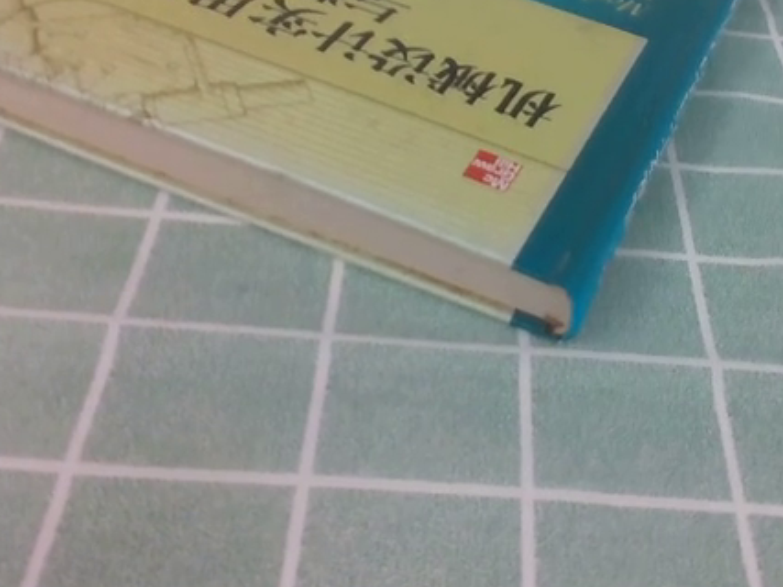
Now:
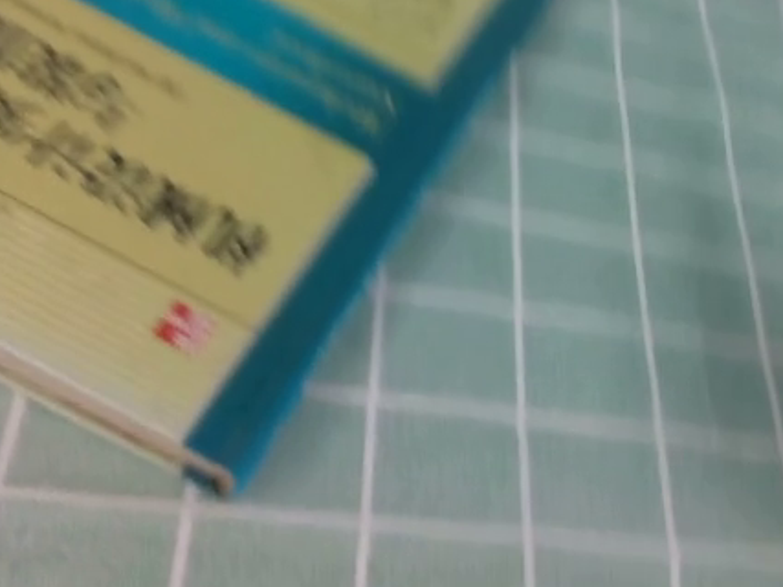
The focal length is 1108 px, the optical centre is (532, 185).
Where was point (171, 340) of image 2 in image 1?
[482, 179]
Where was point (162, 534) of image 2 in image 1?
[502, 379]
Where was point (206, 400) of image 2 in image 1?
[528, 231]
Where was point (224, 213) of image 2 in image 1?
[511, 83]
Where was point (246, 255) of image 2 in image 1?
[539, 114]
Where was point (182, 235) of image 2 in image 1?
[475, 101]
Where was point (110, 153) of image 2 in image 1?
[393, 42]
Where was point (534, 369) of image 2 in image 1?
out of view
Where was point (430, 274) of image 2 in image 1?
[720, 147]
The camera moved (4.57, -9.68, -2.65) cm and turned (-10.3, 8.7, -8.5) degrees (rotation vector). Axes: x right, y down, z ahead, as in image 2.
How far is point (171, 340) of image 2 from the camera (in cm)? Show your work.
Same point in image 1: (482, 179)
Lens distortion: small
Without the rotation = (482, 179) rotated by (10.3, -8.7, 8.5) degrees = (325, -45)
Shift in y = -45 - 340 = -385 px
Pixels from centre = -45 - 185 = -230 px
Depth = (focal length * move down - pixels from centre * move ahead) / shift = (1108 * (-9.68) - (-230) * (-2.65)) / (-385) = (-10725.44 - 609.5) / (-385) = -11334.94 / (-385) = 29.4 cm
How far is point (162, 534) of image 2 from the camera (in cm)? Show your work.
Same point in image 1: (502, 379)
Lens distortion: small
Without the rotation = (502, 379) rotated by (10.3, -8.7, 8.5) degrees = (320, 161)
Shift in y = 161 - 534 = -373 px
Pixels from centre = 161 - 185 = -24 px
Depth = (focal length * move down - pixels from centre * move ahead) / shift = (1108 * (-9.68) - (-24) * (-2.65)) / (-373) = (-10725.44 - 63.6) / (-373) = -10789.04 / (-373) = 28.9 cm
